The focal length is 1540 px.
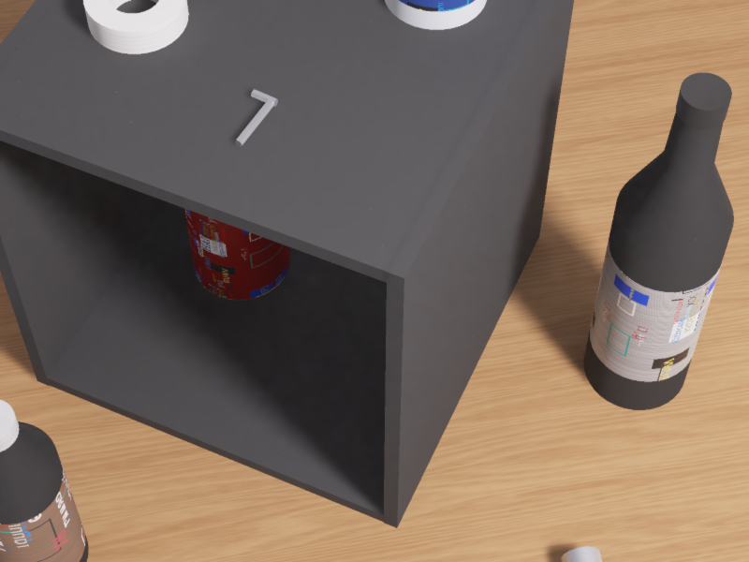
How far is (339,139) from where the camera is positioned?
34.80 inches

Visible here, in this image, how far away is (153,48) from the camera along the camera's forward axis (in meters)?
0.92

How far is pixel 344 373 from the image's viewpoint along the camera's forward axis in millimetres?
1131

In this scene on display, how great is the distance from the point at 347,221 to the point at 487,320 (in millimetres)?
297

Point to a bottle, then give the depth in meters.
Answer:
[663, 258], 0.975 meters

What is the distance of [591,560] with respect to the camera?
1028mm

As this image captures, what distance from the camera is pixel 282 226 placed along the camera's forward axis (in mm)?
847

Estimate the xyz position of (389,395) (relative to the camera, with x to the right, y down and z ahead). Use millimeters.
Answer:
(9, 69, 932)

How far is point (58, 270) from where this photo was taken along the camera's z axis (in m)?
1.08

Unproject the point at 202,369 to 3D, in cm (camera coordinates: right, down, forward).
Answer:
(-12.6, 6.5, 113.3)

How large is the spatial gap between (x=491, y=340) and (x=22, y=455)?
38.4cm

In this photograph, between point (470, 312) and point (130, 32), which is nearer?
point (130, 32)

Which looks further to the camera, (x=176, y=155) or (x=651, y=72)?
(x=651, y=72)

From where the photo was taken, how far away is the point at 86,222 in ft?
3.61

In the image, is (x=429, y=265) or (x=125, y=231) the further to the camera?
(x=125, y=231)

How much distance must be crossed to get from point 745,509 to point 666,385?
0.334 ft

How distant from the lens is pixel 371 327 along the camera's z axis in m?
1.16

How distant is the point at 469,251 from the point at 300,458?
21.9 cm
